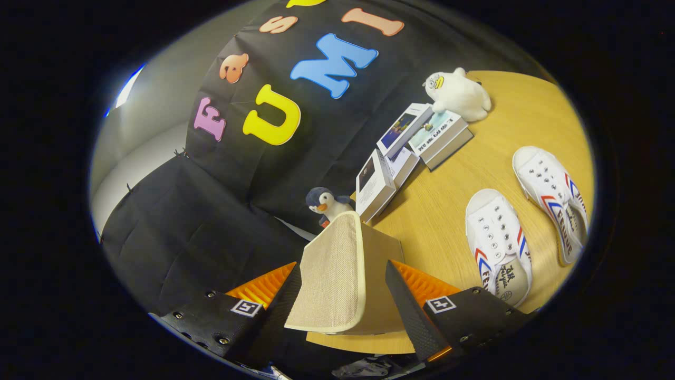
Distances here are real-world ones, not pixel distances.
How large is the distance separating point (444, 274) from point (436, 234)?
101 mm

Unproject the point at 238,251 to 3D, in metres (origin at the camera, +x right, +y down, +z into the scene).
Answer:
(-0.612, 0.369, 0.840)

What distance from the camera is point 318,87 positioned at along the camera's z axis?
2.046 feet

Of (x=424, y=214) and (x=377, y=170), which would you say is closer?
(x=424, y=214)

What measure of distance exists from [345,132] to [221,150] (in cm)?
81.3

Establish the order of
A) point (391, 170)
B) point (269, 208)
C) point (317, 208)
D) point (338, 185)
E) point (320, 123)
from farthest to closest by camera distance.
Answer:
point (269, 208), point (338, 185), point (320, 123), point (317, 208), point (391, 170)

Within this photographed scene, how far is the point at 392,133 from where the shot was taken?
21.80 inches

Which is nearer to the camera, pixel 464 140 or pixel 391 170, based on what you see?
pixel 464 140

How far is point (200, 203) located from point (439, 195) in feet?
4.082

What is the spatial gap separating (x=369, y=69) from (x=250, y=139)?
2.445ft

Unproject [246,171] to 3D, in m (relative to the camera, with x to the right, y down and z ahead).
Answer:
(-0.613, -0.187, 0.975)

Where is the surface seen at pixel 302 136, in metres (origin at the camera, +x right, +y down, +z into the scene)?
(-0.198, -0.342, 0.800)

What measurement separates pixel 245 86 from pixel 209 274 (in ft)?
3.824

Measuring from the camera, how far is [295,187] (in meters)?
1.017

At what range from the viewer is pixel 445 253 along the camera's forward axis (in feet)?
0.877

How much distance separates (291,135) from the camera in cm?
80.1

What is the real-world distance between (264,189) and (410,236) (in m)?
0.959

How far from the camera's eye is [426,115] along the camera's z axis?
416 mm

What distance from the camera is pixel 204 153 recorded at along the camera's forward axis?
0.911 meters

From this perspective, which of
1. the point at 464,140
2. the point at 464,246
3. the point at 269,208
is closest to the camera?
the point at 464,246

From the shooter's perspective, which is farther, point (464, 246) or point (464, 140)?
point (464, 140)

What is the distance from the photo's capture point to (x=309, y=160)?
886mm

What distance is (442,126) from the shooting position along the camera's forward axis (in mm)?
344
